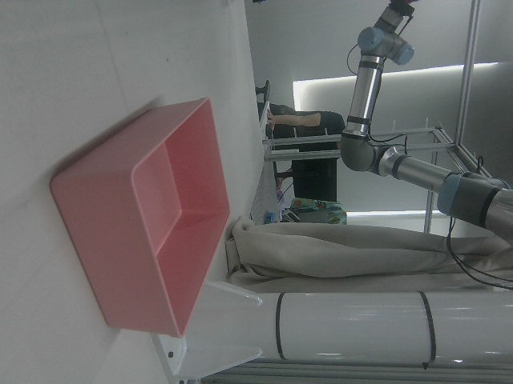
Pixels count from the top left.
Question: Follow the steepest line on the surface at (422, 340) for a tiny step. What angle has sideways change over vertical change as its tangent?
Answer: 3 degrees

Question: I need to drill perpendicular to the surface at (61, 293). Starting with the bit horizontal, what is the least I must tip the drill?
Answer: 90 degrees

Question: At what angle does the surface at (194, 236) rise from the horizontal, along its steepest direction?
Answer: 89 degrees

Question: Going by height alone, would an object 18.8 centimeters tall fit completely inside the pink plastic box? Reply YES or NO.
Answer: NO

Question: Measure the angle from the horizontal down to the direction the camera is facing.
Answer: 10 degrees

